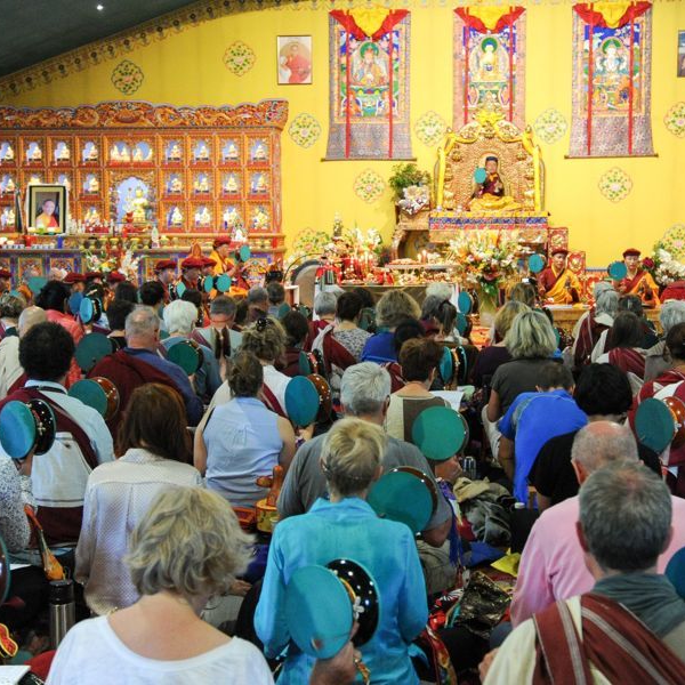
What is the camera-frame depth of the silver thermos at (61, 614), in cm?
379.1
